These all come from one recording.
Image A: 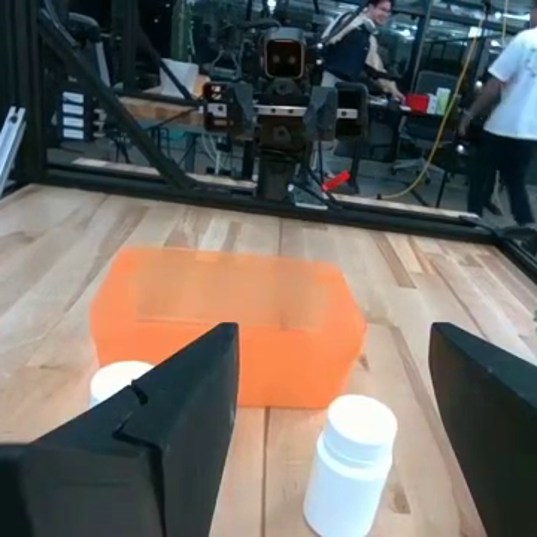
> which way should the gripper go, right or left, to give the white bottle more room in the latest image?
left
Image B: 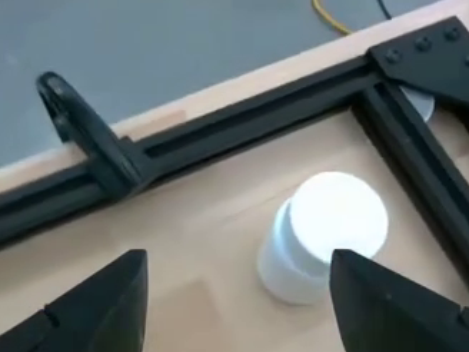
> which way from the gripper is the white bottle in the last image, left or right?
right
